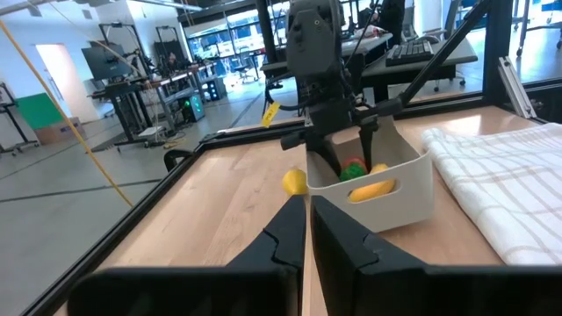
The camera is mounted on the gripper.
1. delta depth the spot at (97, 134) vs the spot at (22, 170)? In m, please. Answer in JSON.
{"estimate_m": 0.75}
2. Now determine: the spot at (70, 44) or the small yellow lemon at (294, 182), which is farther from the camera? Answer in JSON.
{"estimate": "spot at (70, 44)"}
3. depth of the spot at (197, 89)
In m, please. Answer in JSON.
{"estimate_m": 5.09}
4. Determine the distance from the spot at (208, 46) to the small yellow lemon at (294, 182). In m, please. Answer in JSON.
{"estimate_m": 5.16}
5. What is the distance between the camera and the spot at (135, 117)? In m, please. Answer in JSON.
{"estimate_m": 4.50}
